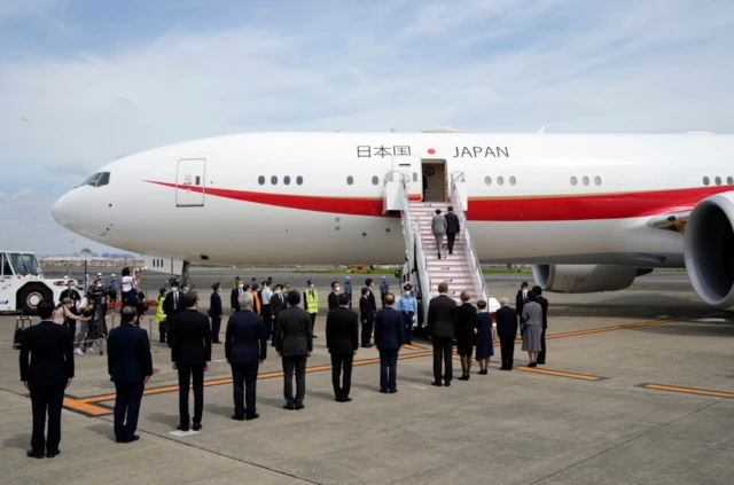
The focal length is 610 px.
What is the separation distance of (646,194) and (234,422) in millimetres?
14905

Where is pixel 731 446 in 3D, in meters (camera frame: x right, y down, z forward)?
(3.57, 2.00, 5.99)

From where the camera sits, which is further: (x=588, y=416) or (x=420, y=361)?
(x=420, y=361)

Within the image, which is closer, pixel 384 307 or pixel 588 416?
pixel 588 416

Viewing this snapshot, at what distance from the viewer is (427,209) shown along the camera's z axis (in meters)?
16.7

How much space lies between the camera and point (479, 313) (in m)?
10.3

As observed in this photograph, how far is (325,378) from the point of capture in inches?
382

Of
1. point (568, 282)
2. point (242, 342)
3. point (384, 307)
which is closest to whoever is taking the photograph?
point (242, 342)

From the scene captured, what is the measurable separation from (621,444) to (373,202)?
456 inches

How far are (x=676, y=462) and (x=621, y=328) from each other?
11742 mm

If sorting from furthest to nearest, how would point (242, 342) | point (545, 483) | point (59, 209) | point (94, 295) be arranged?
point (59, 209)
point (94, 295)
point (242, 342)
point (545, 483)

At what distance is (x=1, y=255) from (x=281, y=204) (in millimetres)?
12310

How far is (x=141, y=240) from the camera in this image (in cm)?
1694

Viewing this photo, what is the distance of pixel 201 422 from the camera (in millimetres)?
6934

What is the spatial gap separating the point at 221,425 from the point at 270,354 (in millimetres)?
5391

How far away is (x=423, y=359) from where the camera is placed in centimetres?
1166

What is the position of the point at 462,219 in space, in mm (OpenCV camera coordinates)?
(2523, -604, 16078)

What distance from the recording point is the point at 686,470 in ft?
17.4

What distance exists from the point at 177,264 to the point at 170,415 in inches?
421

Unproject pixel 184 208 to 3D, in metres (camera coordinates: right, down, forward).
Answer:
(-5.00, -0.94, 16.67)

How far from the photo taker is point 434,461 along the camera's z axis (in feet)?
18.4

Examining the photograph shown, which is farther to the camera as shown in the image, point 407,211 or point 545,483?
point 407,211

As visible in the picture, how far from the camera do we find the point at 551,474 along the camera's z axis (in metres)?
5.26
